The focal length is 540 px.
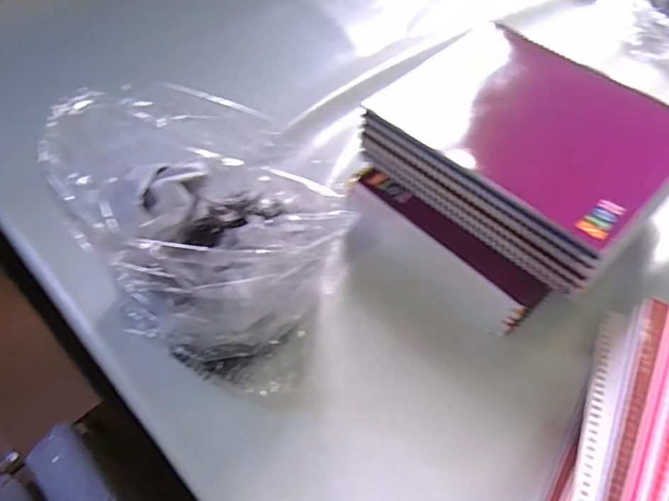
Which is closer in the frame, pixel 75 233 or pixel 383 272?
pixel 75 233

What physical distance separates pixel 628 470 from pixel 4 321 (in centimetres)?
89.3

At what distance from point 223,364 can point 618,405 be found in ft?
0.997

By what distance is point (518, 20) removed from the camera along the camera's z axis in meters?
0.774

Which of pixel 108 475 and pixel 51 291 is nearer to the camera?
pixel 51 291

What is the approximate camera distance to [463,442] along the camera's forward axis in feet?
1.470

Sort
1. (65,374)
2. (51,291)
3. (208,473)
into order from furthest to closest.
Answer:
(65,374) → (51,291) → (208,473)

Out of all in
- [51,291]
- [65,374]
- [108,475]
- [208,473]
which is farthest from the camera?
[65,374]

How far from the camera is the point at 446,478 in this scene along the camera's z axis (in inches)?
16.92

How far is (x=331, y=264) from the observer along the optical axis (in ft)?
1.830

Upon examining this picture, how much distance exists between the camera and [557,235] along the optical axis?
42.8cm

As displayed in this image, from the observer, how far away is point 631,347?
415 mm

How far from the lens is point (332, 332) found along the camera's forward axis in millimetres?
498

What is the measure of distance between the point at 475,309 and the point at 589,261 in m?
0.118

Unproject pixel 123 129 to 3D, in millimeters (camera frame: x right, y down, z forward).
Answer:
(-161, -92, 416)

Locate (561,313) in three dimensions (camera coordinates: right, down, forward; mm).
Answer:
(203, 56, 487)

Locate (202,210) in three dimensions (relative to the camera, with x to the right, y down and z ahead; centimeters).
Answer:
(-11.5, -3.5, 47.4)

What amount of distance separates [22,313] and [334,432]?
0.682m

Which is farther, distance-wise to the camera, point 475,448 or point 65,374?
point 65,374

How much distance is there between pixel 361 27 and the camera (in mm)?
838

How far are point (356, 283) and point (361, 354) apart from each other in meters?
0.078

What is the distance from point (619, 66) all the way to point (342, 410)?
57.7 centimetres

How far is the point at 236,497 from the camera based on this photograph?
420mm
